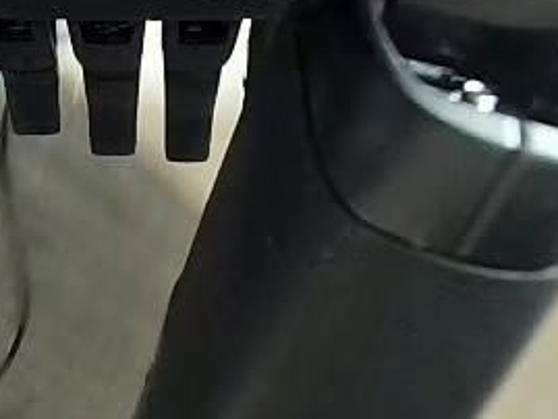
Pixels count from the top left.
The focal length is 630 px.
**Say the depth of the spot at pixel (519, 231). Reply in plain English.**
Maybe 6.8 cm.

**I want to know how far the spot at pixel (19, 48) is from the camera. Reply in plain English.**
It's about 12.6 cm away.

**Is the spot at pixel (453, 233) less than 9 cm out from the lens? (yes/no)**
Yes

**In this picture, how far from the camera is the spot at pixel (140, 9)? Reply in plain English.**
It's 7.6 cm away.

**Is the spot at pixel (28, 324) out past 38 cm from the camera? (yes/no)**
Yes

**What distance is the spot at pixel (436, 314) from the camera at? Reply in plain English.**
Looks like 7.4 cm.

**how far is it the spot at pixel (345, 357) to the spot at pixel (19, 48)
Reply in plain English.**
Close to 9.5 cm.

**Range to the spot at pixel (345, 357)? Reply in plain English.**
It's roughly 7.8 cm from the lens.

